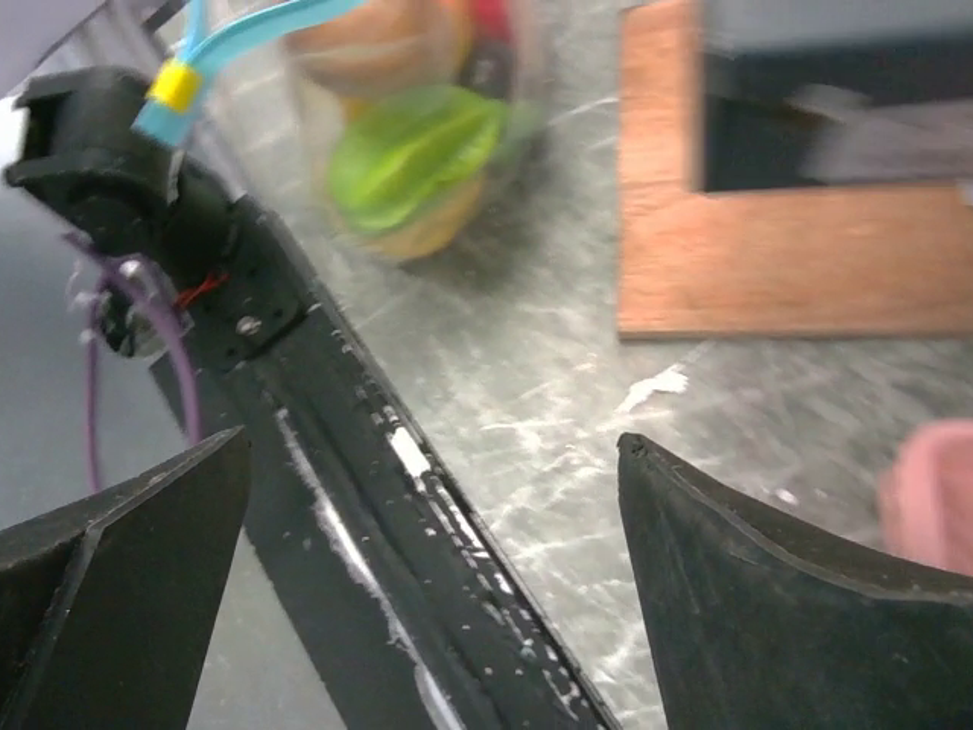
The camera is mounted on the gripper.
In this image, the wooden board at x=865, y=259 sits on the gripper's right.
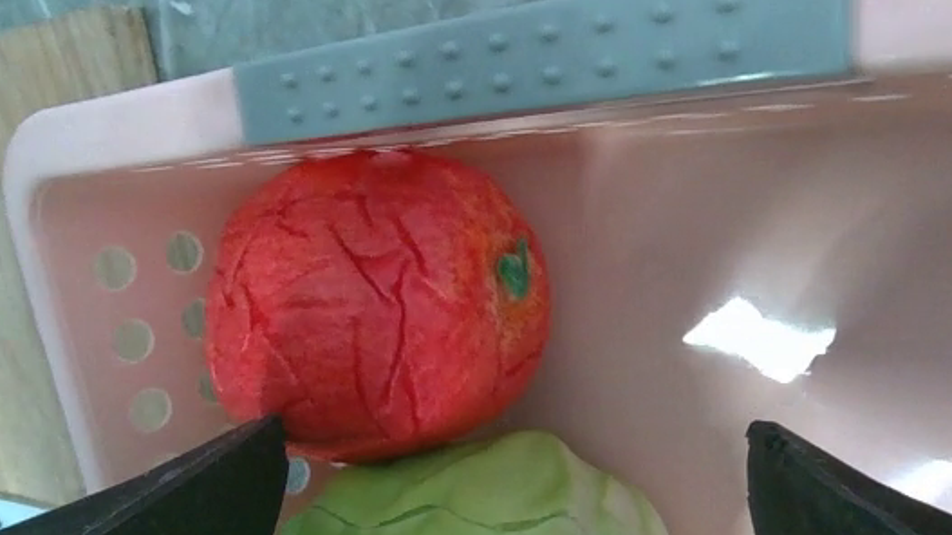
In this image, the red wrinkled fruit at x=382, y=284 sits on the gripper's left.
